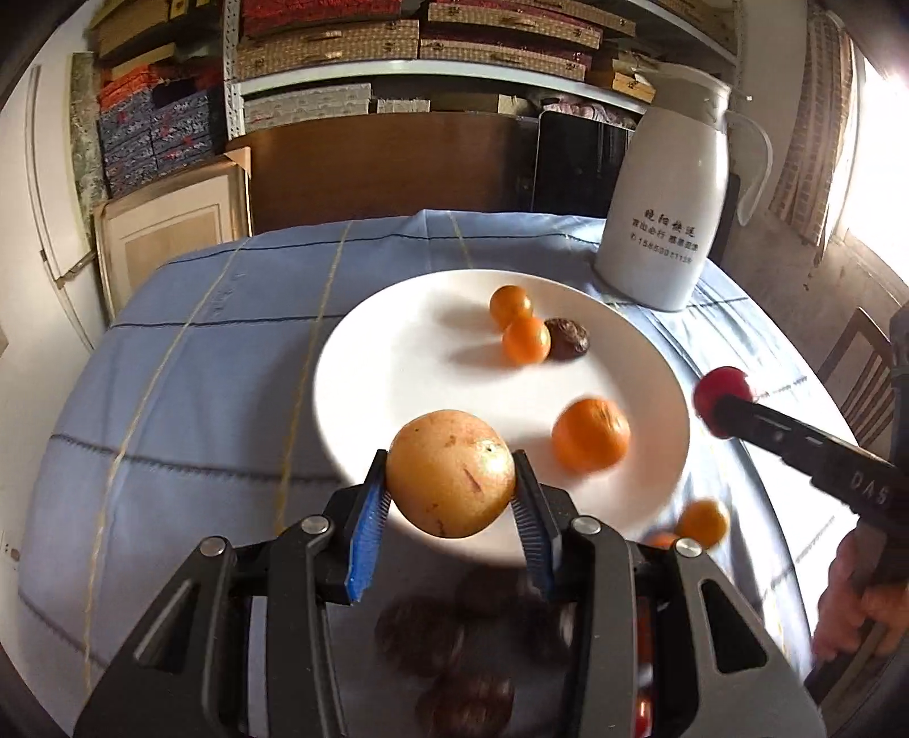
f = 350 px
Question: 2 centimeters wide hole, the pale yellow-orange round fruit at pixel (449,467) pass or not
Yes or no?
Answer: no

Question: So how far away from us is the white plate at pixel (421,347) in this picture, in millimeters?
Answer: 272 millimeters

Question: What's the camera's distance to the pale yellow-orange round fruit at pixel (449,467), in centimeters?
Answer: 9.7 centimeters

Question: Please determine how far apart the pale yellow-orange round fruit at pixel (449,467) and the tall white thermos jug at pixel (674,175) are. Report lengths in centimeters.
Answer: 37.4 centimeters

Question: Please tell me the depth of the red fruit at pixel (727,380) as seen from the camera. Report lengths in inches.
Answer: 5.4 inches

